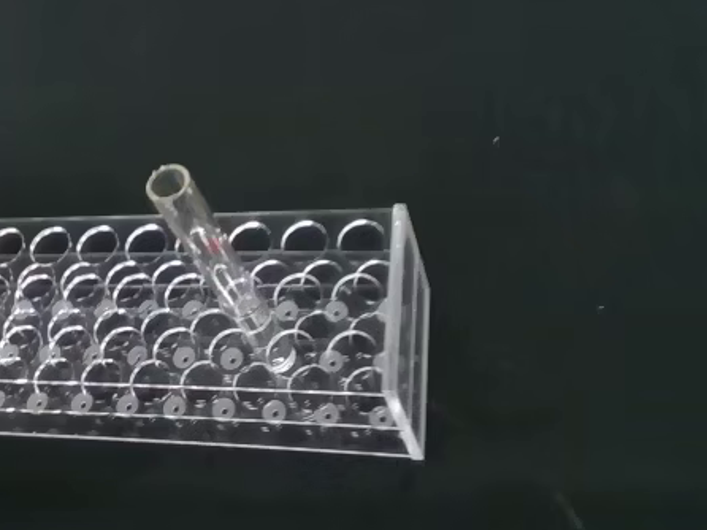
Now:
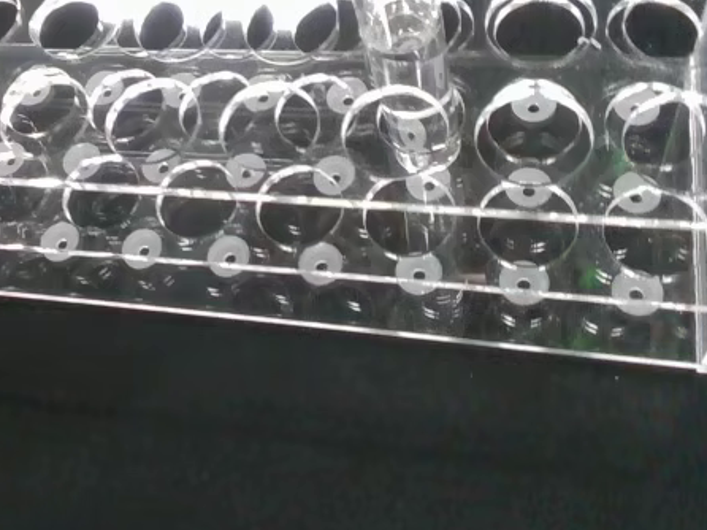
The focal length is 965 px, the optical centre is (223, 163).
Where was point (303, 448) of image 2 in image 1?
[213, 514]
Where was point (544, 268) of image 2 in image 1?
[338, 409]
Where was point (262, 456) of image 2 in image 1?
[192, 520]
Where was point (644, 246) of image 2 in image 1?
hidden
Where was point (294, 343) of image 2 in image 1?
[209, 457]
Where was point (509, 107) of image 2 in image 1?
[322, 317]
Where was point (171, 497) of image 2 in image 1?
out of view
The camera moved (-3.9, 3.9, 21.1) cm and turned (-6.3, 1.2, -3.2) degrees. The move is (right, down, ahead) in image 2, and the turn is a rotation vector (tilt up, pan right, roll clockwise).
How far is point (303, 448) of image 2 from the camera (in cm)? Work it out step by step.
Match in image 1: (213, 514)
Lens distortion: small
With the camera's turn undone = (213, 514) rotated by (6.3, -1.2, 3.2) degrees = (177, 397)
Disparity in x = 177 - 303 = -126 px
Pixels from centre = 177 - 223 = -46 px
Depth = (focal length · move right - pixels from centre · move ahead) / disparity = (965 · (-3.9) - (-46) · 21.1) / (-126) = (-3763.5 - (-970.6)) / (-126) = -2792.9 / (-126) = 22.2 cm
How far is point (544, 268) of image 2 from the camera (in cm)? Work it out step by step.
Match in image 1: (338, 409)
Lens distortion: small
With the camera's turn undone = (338, 409) rotated by (6.3, -1.2, 3.2) degrees = (305, 304)
Disparity in x = 305 - 544 = -239 px
Pixels from centre = 305 - 223 = 82 px
Depth = (focal length · move right - pixels from centre · move ahead) / disparity = (965 · (-3.9) - 82 · 21.1) / (-239) = (-3763.5 - 1730.2) / (-239) = -5493.7 / (-239) = 23.0 cm
